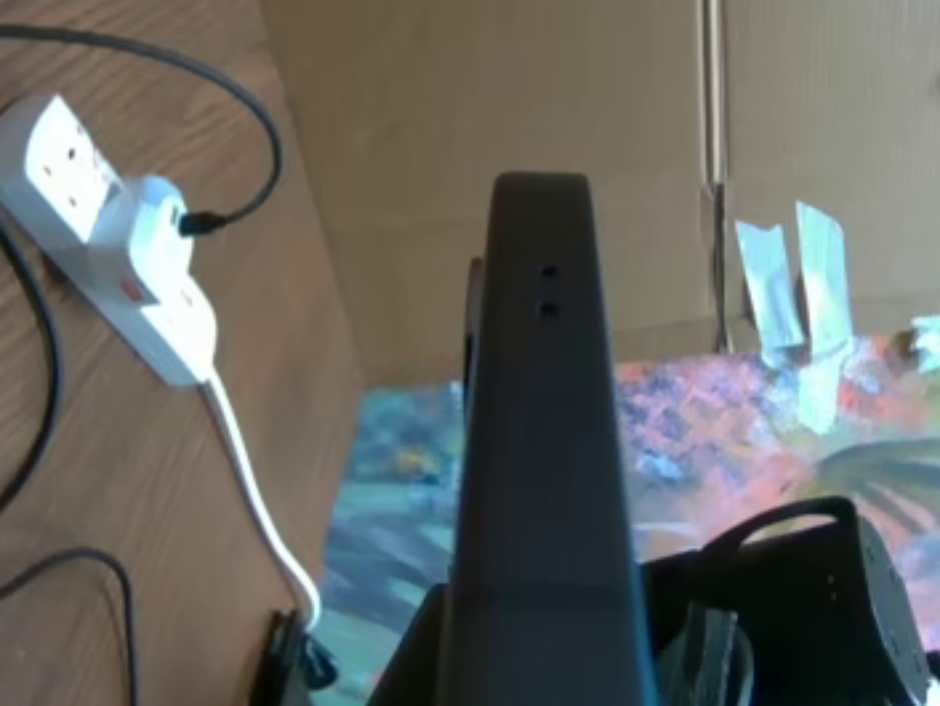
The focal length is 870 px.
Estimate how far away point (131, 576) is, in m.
0.493
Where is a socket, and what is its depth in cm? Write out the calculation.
Location: (94, 217)
Edges: (69, 279), (170, 185)
Span in pixels = √((170 - 69)² + (279 - 185)²) = 138 px
Actual span ≈ 7.3 cm
Distance from the camera = focal length · actual span / span in pixels = 870 · 7.3 / 138 = 46.0 cm
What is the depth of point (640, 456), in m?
1.159
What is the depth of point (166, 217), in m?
0.467
